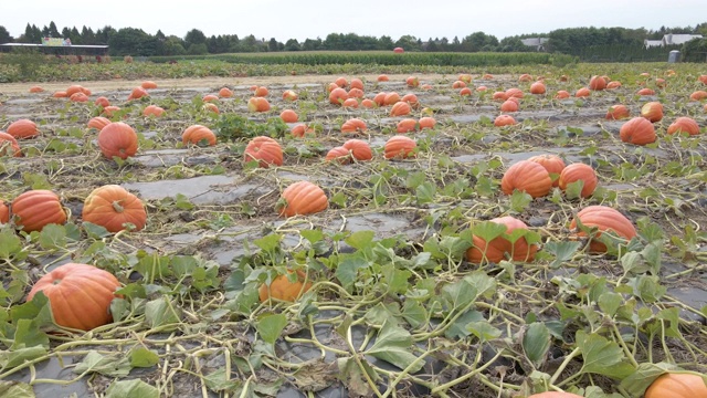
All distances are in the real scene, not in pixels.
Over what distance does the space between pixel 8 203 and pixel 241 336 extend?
7.01ft

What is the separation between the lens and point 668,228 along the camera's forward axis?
10.3 feet

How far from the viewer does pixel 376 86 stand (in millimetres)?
12570

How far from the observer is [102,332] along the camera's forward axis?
6.22 ft

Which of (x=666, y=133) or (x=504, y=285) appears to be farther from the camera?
(x=666, y=133)

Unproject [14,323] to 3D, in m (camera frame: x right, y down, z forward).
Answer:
(-1.17, 0.43, 1.78)

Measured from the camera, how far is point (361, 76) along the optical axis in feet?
52.2

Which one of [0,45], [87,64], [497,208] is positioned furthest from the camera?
[0,45]

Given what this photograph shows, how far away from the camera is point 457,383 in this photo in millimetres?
1547

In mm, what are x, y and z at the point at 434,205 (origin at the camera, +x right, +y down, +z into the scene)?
(514, 38, 3254)

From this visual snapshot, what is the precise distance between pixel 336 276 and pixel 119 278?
3.10 ft

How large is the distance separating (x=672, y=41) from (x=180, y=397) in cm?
6921

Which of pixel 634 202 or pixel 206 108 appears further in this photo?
pixel 206 108

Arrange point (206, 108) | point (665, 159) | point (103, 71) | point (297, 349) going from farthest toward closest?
1. point (103, 71)
2. point (206, 108)
3. point (665, 159)
4. point (297, 349)

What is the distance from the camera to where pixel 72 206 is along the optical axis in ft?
11.2

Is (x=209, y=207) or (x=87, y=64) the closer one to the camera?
(x=209, y=207)

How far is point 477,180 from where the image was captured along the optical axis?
12.5 ft

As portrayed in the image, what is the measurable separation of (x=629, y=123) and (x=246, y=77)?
14045mm

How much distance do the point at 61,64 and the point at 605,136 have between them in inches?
764

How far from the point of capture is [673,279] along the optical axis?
2297mm

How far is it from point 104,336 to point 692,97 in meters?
10.1

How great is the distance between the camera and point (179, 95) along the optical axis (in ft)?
35.2

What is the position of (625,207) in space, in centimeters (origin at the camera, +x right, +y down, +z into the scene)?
(176, 5, 333)
